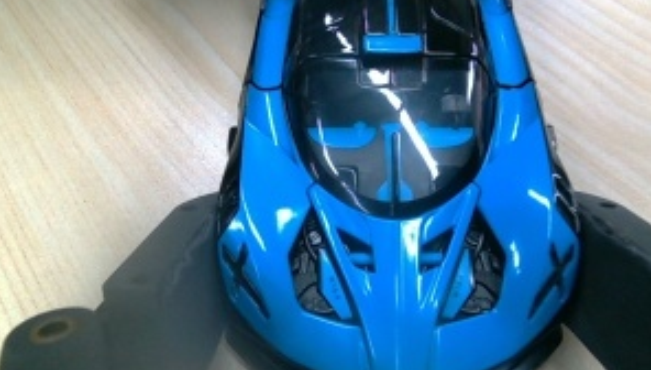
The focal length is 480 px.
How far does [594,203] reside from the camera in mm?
81

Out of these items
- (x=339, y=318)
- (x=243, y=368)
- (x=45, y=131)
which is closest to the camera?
(x=339, y=318)

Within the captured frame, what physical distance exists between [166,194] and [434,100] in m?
0.073

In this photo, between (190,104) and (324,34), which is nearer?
(324,34)

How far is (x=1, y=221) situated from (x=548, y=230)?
0.404ft

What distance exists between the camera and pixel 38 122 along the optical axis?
0.136 meters

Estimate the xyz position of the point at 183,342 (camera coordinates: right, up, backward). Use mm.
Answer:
(-21, -23, -71)

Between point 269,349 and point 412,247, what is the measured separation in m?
0.027

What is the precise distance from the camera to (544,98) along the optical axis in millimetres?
129

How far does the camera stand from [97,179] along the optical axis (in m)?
0.124

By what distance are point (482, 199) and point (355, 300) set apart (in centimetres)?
2.5

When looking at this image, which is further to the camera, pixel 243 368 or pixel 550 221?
pixel 243 368

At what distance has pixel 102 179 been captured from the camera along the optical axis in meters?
0.124

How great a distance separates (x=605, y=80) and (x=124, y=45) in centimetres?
14.2

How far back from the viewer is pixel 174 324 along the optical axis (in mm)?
67

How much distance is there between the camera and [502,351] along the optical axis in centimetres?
6.9

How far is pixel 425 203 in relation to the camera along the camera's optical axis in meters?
0.074

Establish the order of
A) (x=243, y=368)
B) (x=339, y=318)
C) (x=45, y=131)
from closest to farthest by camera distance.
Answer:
(x=339, y=318), (x=243, y=368), (x=45, y=131)

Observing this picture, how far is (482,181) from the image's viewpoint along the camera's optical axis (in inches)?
2.94

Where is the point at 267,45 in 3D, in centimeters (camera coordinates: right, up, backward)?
(-1.1, 2.6, -9.0)

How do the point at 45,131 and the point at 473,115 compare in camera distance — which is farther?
the point at 45,131

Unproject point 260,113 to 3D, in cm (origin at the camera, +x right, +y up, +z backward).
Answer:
(-1.1, 1.2, -8.3)

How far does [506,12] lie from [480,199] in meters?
0.040
